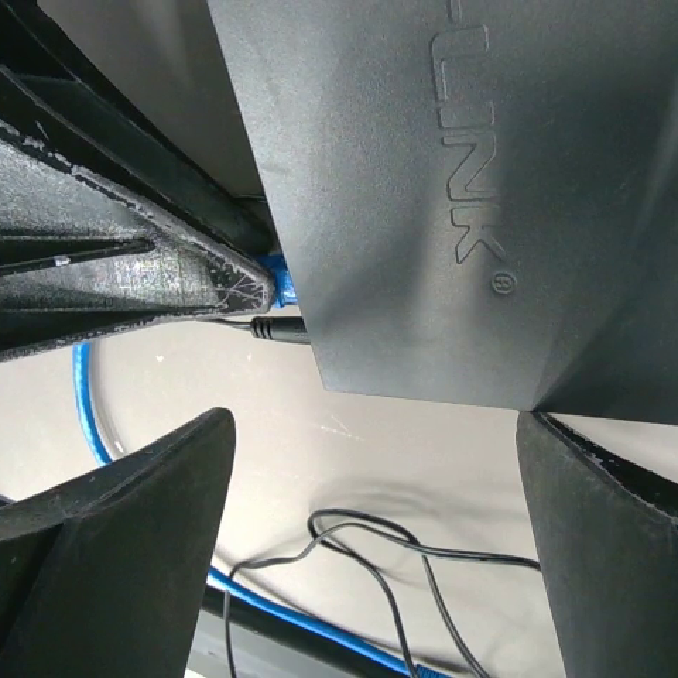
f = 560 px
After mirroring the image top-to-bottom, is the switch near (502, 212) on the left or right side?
right

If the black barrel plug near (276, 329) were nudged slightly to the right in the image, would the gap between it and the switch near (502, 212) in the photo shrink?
yes

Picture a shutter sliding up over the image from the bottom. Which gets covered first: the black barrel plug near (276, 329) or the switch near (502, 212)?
the black barrel plug

